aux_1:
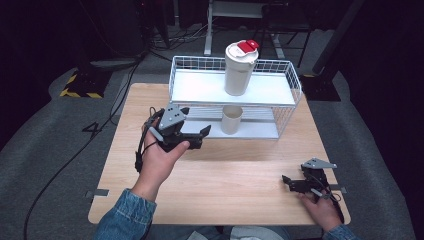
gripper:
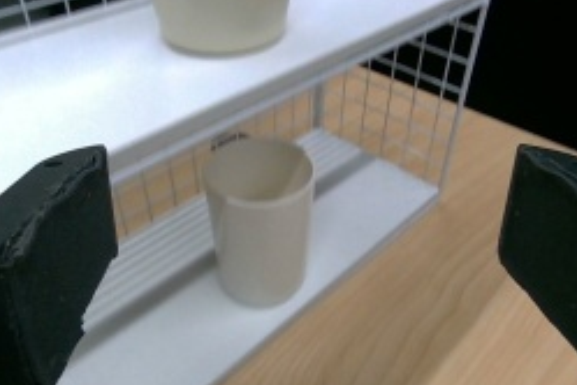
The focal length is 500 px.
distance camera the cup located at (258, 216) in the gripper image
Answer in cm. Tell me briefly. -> 30.0 cm or so.
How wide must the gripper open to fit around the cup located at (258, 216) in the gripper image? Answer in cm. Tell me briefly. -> Somewhere near 6.2 cm.
